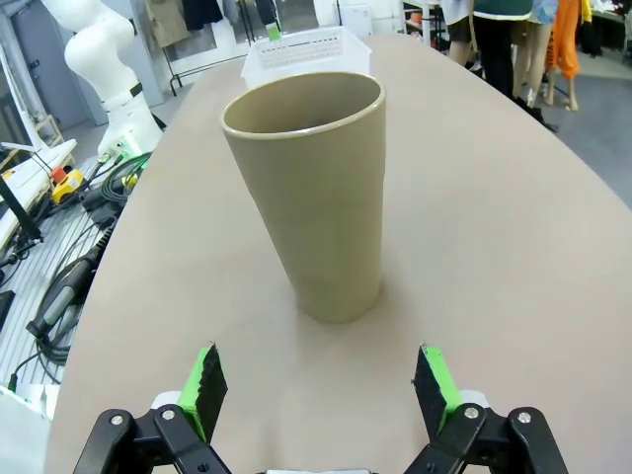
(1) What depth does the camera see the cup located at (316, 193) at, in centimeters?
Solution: About 16.7 centimeters.
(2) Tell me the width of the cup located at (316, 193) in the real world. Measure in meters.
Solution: About 0.071 meters.
